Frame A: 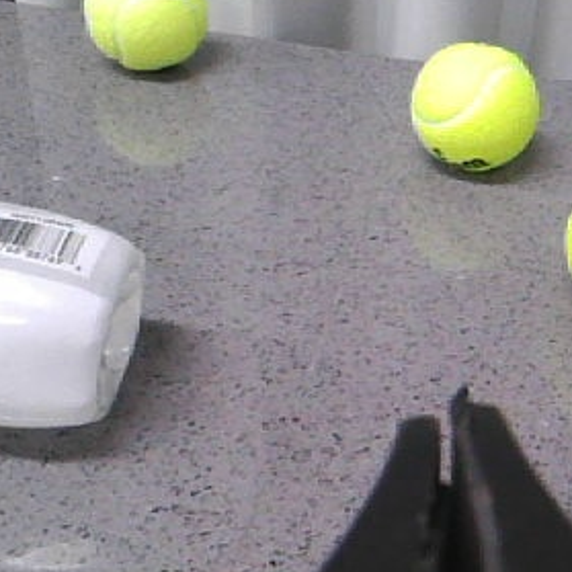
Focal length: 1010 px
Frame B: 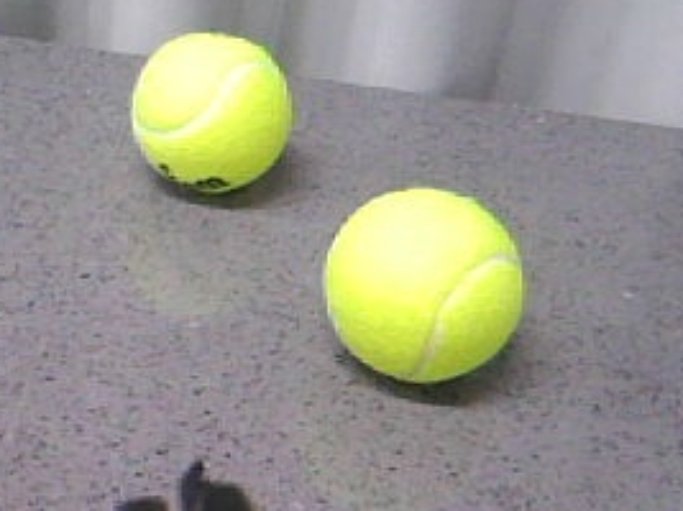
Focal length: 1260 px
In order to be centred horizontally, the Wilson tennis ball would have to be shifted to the right.
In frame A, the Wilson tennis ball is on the right.
